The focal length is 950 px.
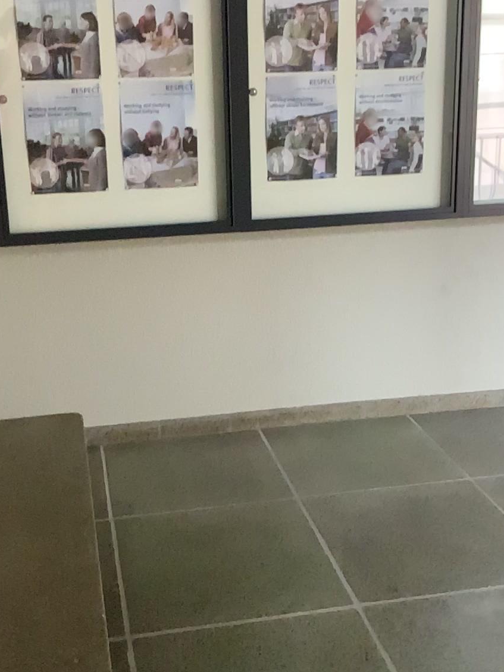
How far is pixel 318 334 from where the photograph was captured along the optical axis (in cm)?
413

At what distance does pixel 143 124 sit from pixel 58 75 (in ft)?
1.23

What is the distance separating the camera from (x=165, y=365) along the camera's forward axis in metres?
4.02

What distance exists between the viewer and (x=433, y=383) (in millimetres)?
4307

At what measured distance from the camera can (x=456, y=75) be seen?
3.84 m

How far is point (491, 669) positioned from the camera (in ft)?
8.45

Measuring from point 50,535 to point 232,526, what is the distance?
108cm

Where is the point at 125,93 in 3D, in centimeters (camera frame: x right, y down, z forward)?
(-49, -94, 364)

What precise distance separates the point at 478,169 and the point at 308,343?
1033 mm

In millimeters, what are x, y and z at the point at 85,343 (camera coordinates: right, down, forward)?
(-683, 30, 3912)

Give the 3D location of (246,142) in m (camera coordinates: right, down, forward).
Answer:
(-0.02, -0.78, 3.81)

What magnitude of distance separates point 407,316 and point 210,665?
2.01m

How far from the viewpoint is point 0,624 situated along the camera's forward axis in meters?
2.00

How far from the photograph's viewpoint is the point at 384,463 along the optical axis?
3.78 meters

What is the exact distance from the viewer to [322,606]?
287 cm

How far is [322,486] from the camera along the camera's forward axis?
11.8ft
